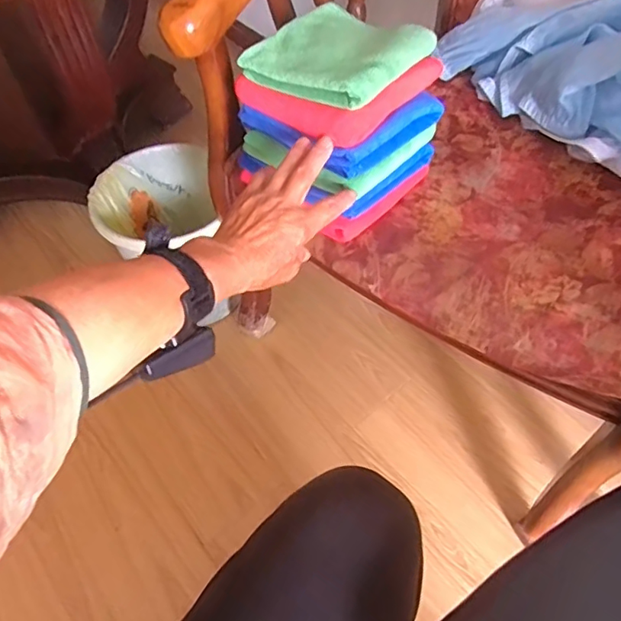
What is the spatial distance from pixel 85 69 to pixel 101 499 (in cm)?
73.1

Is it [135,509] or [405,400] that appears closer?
[135,509]

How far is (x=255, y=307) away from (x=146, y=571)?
47.0 centimetres

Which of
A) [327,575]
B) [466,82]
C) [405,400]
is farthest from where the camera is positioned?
[405,400]

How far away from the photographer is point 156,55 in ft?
4.52

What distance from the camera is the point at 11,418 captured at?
260 mm

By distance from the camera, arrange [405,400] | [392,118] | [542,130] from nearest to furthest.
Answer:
[392,118] → [542,130] → [405,400]

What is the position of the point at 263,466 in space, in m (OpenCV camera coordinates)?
(-0.081, 0.269, 0.918)

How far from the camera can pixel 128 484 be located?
889 millimetres

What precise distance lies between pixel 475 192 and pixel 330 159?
23.6cm

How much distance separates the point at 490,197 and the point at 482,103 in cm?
19.8

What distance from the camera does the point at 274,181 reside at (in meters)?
0.50

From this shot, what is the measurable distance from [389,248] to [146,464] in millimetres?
586

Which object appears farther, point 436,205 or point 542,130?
point 542,130

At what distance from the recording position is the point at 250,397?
981 mm

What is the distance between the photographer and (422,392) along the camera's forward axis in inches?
38.91

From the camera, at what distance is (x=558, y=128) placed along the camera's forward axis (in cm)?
67.3

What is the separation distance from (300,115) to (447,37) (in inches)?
13.99

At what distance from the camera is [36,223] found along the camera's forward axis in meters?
1.33

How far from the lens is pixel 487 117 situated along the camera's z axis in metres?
0.76

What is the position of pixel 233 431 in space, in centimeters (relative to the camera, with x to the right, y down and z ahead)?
(-13.7, 21.6, 95.0)

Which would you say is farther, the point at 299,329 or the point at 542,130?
the point at 299,329

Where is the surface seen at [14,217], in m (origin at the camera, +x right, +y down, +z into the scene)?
(-0.726, -0.229, 1.304)
